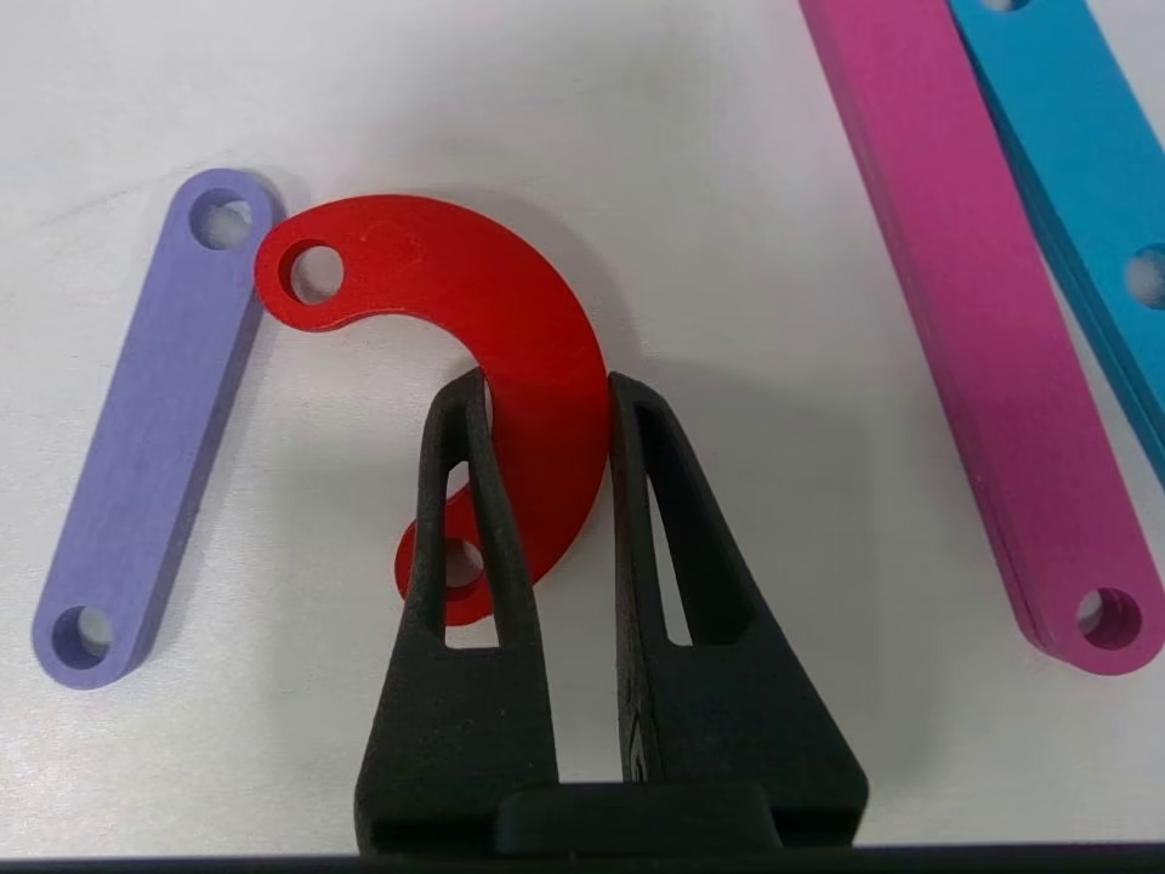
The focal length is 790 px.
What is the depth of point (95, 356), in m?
0.135
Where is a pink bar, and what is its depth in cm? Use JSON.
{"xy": [978, 327], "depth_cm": 11.9}
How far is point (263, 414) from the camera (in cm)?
13.2
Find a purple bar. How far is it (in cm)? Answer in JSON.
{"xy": [153, 424], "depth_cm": 12.7}
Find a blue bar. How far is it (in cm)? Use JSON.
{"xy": [1136, 278], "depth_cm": 12.0}
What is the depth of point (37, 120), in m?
0.138
